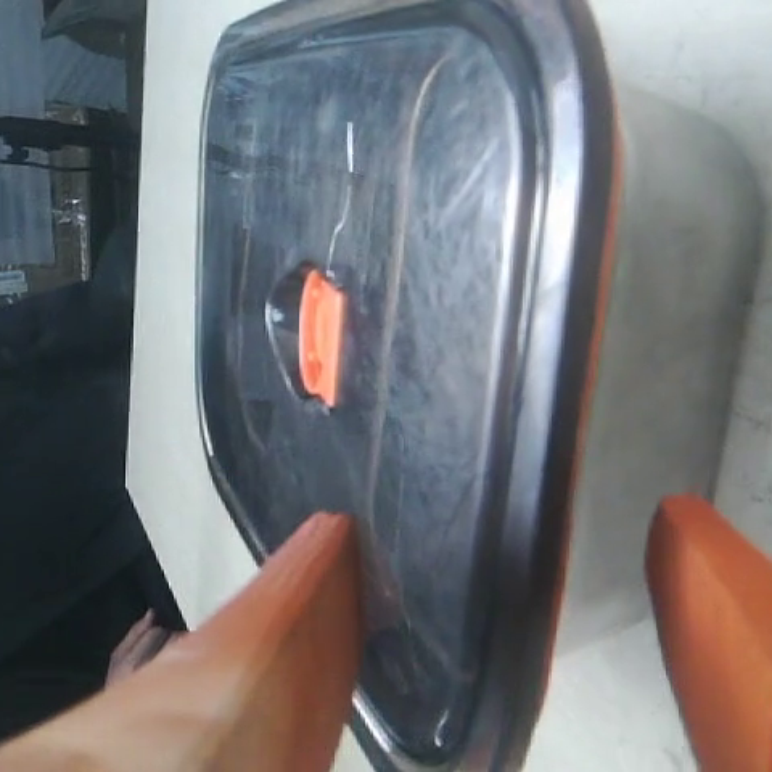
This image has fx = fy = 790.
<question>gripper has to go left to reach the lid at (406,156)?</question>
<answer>Yes</answer>
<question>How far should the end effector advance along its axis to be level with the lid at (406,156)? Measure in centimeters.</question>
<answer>The remaining forward travel before the fingers are even with the lid at (406,156) is 5.5 centimeters.</answer>
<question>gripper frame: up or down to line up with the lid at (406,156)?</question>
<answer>To aim directly at the lid at (406,156), the end effector must shift, in its own frame, up.</answer>
